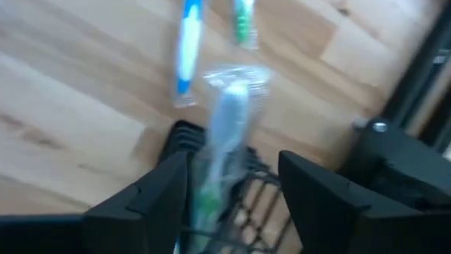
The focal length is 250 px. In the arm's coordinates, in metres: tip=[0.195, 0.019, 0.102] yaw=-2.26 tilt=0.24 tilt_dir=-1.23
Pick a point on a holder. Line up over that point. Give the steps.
Holder: at (187, 136)
Spot straight below the gripper: (209, 118)
Offset right in the picture ≈ -0.020 m
Offset up in the picture ≈ -0.013 m
Picture right, in the arm's axes = (cos(yaw), sin(yaw)) = (cos(-2.26), sin(-2.26)) = (-0.636, -0.772)
Picture up, in the arm's axes = (-sin(yaw), cos(yaw)) = (0.772, -0.636)
Move = offset right · picture right + offset up · picture up = -0.020 · (-0.636, -0.772) + (-0.013) · (0.772, -0.636) = (0.003, 0.024) m
Goal = tip + move = (0.195, 0.019) + (0.003, 0.024) = (0.198, 0.043) m
Length of the move = √(0.003² + 0.024²) = 0.024 m
Lined up already (within 0.02 m)? 0.024 ≥ 0.02, so no
